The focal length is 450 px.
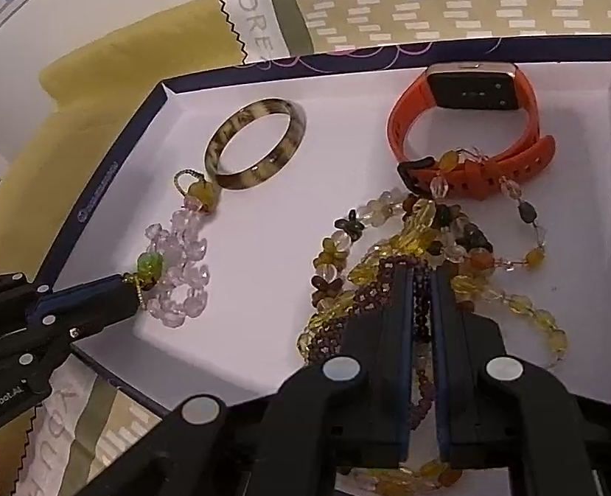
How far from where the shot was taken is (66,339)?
0.188 m

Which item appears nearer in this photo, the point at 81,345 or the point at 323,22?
the point at 81,345

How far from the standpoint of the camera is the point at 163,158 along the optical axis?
0.974ft

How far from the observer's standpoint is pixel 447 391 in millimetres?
78

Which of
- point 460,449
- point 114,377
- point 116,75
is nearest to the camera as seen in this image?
point 460,449

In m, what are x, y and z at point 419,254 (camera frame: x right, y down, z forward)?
(0.039, 0.003, 0.154)

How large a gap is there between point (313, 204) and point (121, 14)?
1.203 feet

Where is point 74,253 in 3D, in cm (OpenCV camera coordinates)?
(-15.0, 1.0, 26.6)

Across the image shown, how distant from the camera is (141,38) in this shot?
15.76 inches

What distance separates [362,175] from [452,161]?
5.4cm

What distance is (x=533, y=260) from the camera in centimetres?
14.1

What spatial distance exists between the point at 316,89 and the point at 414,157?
8.1 centimetres

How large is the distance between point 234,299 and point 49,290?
104 mm

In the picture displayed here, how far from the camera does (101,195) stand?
28.1 cm

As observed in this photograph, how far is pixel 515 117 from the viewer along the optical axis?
0.579 feet

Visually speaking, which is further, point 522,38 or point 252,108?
point 252,108

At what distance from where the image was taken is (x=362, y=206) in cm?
18.7

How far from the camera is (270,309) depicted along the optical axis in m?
0.192

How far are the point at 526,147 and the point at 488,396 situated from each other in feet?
0.376

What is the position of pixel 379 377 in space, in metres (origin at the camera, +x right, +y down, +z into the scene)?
(0.013, 0.025, 0.083)

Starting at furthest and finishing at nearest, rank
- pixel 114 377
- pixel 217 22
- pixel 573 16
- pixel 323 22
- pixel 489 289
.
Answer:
1. pixel 217 22
2. pixel 323 22
3. pixel 573 16
4. pixel 114 377
5. pixel 489 289

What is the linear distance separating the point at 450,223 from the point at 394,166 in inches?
1.94

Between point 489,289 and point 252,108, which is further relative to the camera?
point 252,108
